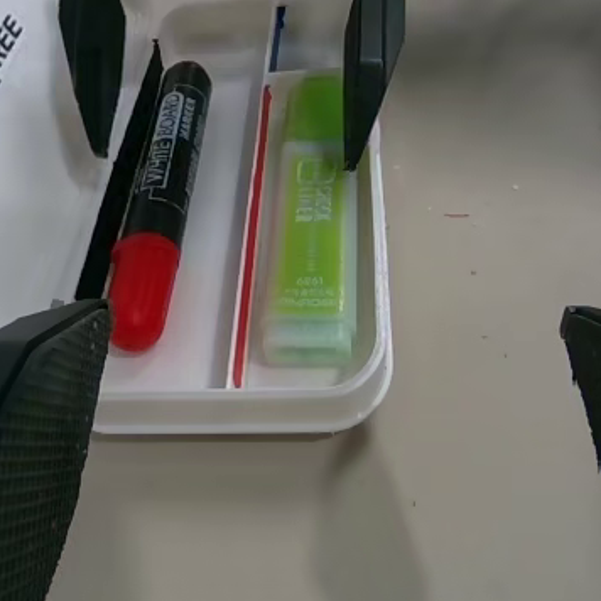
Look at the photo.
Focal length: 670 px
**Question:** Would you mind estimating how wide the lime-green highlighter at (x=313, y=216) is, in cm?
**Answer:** Just about 2.1 cm.

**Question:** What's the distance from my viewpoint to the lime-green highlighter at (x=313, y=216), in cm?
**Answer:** 18.8 cm from the camera.

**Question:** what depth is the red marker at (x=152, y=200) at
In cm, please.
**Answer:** Approximately 19.9 cm.

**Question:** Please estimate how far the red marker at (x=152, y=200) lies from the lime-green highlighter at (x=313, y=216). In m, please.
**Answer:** They're about 0.049 m apart.

